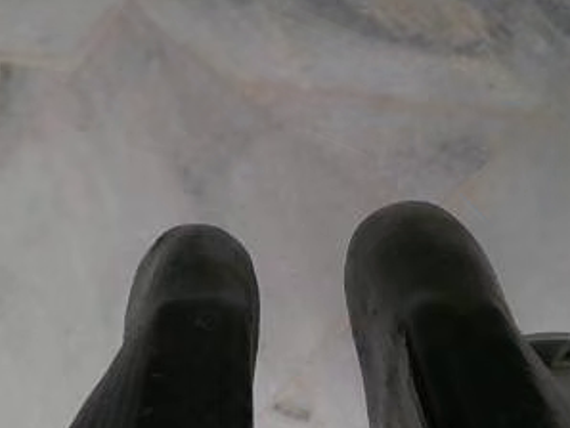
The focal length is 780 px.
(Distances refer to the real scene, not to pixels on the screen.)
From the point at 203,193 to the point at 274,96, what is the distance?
0.10 meters

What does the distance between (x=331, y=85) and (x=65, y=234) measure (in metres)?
0.25

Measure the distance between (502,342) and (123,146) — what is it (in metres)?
0.59

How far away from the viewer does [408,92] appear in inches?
24.34

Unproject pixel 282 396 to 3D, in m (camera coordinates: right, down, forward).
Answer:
(-0.003, 0.149, 0.633)

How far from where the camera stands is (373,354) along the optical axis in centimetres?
8.3

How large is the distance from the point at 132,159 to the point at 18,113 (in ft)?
0.35

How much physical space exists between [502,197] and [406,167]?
77 mm

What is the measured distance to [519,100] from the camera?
2.007 ft

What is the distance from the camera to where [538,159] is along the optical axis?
24.08 inches

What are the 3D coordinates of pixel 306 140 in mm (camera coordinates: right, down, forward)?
(17, -58, 626)

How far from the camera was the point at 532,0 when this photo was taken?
61.1cm

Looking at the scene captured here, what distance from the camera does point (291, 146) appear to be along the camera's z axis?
2.058 ft

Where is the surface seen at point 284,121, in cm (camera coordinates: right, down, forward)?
(-0.1, -7.4, 62.8)

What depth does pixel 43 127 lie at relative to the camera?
647 mm

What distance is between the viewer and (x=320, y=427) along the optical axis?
63.0 cm

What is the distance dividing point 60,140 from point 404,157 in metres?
0.28

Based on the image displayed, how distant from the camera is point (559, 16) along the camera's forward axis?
0.61m
